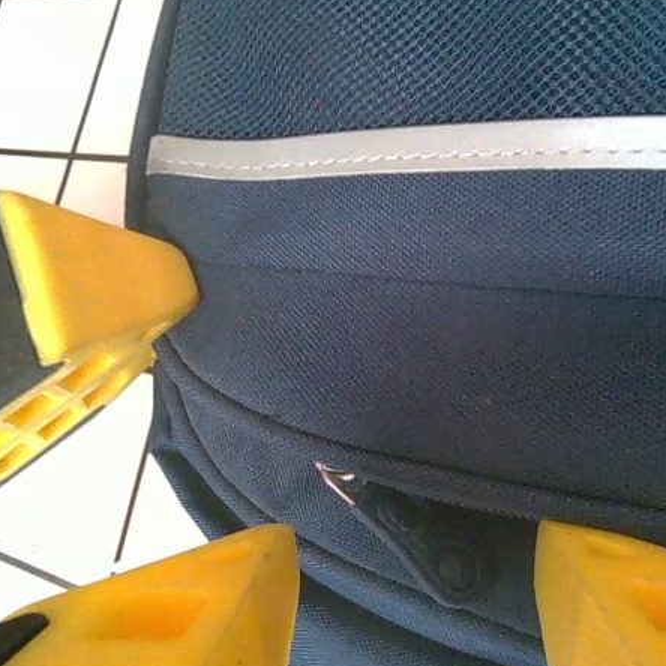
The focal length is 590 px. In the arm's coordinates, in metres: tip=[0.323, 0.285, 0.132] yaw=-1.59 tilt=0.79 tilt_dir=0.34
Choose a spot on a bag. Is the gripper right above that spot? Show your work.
Bag: pixel (528, 231)
Going straight down, the gripper lands at: (437, 547)
Gap right in the image ≈ 0.021 m
Gap up in the image ≈ 0.048 m
Image right, in the arm's axes = (cos(yaw), sin(yaw)) = (cos(-1.59), sin(-1.59)) = (-0.019, -1.000)
Image up, in the arm's axes = (-sin(yaw), cos(yaw)) = (1.000, -0.019)
Move = gap right · image right + gap up · image up = 0.021 · (-0.019, -1.000) + 0.048 · (1.000, -0.019) = (0.048, -0.022) m
Target = tip + move = (0.323, 0.285) + (0.048, -0.022) = (0.371, 0.263) m
Distance to move = √(0.048² + (-0.022)²) = 0.053 m
Lined up (within 0.02 m)? 0.053 ≥ 0.02, so no
